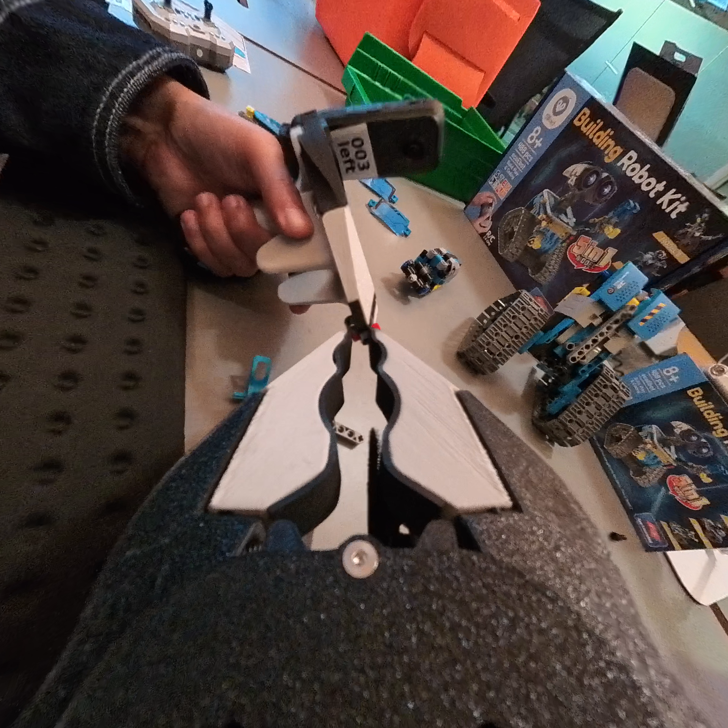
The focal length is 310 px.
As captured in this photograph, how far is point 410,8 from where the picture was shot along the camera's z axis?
0.525m

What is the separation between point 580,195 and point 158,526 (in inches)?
22.53

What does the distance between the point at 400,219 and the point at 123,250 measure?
329mm

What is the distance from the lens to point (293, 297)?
19.7 cm

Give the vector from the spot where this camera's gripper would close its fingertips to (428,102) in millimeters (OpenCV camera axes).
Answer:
(44, -161, 54)

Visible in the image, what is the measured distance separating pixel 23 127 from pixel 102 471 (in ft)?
0.671

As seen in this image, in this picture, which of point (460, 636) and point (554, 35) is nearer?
point (460, 636)

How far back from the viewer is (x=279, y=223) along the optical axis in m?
0.168

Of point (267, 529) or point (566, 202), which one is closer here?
point (267, 529)

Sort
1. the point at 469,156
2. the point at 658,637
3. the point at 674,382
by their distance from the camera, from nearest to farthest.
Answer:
the point at 658,637
the point at 674,382
the point at 469,156

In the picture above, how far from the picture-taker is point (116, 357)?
0.534 ft

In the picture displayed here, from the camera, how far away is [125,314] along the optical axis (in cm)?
17.6

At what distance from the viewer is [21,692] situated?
0.099m

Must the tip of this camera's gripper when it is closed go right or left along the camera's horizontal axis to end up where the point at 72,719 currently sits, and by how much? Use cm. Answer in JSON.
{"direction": "left", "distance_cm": 3.4}

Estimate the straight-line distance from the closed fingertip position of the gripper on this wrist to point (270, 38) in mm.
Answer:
743

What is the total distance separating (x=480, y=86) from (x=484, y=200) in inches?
13.11

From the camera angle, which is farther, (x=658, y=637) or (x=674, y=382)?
(x=674, y=382)

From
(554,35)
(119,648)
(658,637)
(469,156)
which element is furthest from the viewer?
(554,35)

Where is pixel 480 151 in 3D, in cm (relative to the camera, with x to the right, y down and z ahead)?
(20.4, -37.0, 53.3)

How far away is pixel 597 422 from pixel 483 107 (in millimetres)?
1132

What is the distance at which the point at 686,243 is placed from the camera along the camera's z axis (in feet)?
1.134

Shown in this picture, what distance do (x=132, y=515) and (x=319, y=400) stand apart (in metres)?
0.113

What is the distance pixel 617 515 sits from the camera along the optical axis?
338 mm

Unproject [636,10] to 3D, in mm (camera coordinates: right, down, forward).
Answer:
(2816, -3660, 3162)

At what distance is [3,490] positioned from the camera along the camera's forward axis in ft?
0.393

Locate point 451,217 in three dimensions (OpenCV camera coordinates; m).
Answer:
(0.158, -0.266, 0.554)

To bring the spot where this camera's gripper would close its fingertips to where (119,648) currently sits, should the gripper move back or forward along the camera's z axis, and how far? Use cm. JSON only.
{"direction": "back", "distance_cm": 11.0}
